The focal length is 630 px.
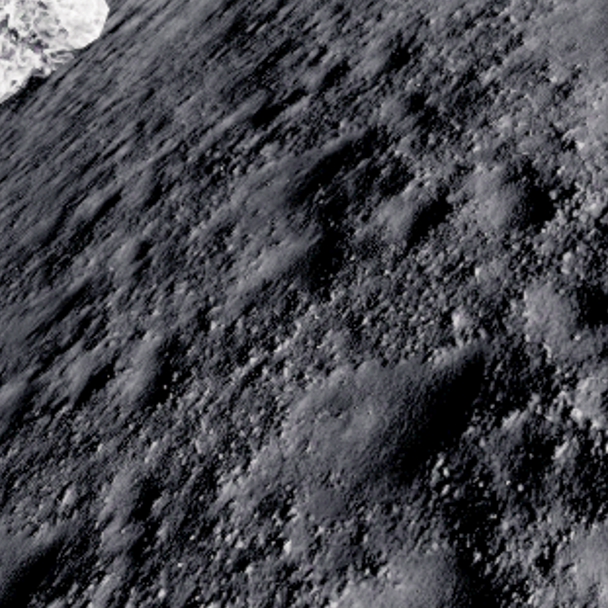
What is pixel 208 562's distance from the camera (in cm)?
484

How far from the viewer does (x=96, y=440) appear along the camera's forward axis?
6.40 m

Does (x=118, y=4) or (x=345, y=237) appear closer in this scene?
(x=345, y=237)

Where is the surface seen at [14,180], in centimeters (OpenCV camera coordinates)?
(-625, -262, 1314)

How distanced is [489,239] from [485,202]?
0.55m

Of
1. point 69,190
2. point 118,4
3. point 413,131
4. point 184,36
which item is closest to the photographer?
point 413,131

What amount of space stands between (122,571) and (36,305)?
5105mm

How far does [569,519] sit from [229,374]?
3.36m

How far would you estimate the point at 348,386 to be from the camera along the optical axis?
5.50 meters

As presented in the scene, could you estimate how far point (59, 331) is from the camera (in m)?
8.22

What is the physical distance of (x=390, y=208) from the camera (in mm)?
6985

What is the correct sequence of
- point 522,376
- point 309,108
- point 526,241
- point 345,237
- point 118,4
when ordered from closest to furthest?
1. point 522,376
2. point 526,241
3. point 345,237
4. point 309,108
5. point 118,4

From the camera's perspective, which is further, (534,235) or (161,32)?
(161,32)

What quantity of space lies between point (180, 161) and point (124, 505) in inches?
241

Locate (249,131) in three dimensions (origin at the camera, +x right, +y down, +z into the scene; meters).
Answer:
(-0.88, -2.62, 9.73)

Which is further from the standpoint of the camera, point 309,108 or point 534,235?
point 309,108

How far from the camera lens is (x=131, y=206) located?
9.81 meters

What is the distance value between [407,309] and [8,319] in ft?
20.7

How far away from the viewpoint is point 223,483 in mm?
5316

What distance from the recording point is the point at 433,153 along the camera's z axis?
7333mm

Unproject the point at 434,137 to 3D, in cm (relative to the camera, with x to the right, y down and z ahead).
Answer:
(148, -190, 752)

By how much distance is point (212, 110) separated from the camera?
10.9 meters

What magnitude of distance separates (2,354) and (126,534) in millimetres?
4286
